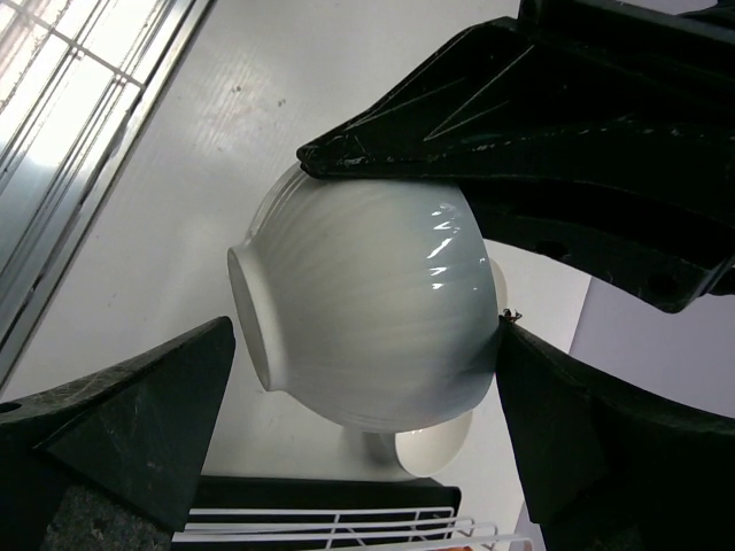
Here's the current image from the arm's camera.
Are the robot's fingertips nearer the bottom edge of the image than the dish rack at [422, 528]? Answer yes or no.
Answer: No.
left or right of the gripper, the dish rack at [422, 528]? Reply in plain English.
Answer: For the dish rack, it's right.
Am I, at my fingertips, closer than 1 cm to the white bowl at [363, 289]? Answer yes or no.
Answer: No
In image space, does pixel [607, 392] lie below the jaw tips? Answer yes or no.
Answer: Yes.
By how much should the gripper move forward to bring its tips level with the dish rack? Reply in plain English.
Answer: Looks like 1.7 cm.
